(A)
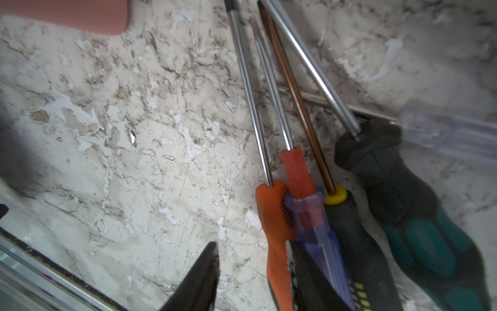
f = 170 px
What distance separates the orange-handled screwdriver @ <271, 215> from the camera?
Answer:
Roughly 3.8 inches
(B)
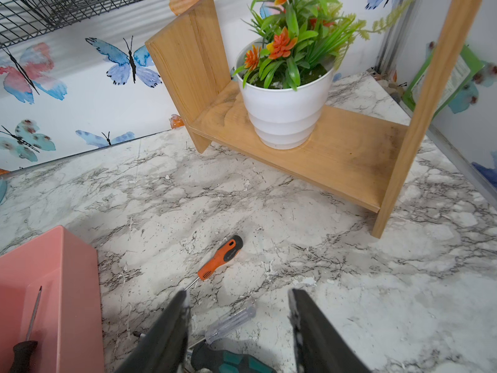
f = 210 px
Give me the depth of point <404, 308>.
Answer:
Roughly 11.0 inches
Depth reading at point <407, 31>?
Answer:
Roughly 18.1 inches
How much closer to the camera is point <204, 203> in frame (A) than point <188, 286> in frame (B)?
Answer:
7.6 inches
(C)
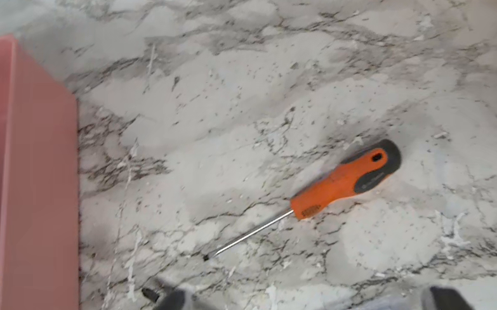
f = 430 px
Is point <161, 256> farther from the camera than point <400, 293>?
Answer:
Yes
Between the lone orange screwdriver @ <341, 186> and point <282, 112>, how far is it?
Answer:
Roughly 3.0 inches
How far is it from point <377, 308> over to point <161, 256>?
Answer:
Roughly 6.1 inches
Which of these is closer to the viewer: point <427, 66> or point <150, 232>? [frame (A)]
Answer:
Point <427, 66>
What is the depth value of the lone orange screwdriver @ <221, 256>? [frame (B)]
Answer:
Roughly 12.5 inches
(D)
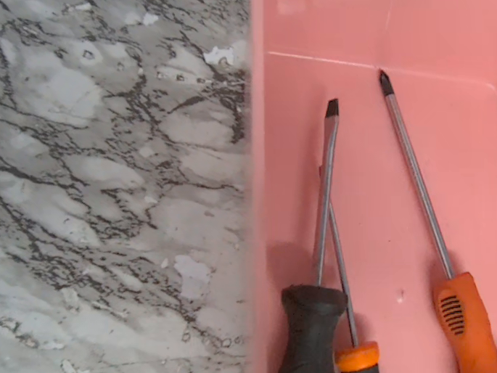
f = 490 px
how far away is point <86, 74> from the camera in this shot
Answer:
Roughly 8.6 inches
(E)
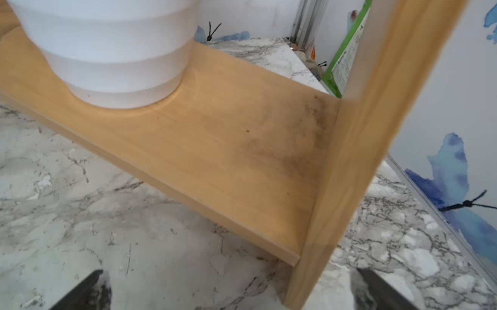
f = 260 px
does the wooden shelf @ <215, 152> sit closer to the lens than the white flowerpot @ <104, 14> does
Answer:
No
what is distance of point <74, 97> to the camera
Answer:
Roughly 6.6 inches
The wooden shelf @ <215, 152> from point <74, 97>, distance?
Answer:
Roughly 4.2 inches
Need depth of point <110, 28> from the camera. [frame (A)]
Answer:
Roughly 3.7 inches
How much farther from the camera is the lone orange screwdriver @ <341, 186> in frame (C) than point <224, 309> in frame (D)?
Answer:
3.4 inches
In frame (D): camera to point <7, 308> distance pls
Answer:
Roughly 7.9 inches
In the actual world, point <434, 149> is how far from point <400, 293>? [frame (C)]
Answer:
Roughly 3.7 inches
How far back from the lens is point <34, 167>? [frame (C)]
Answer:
Roughly 12.3 inches
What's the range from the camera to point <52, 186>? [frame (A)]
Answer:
Roughly 5.9 inches
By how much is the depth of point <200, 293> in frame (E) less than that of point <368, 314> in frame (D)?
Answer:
1.1 inches
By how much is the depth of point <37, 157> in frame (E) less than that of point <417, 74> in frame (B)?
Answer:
9.9 inches
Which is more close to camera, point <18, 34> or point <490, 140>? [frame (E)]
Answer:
Point <18, 34>
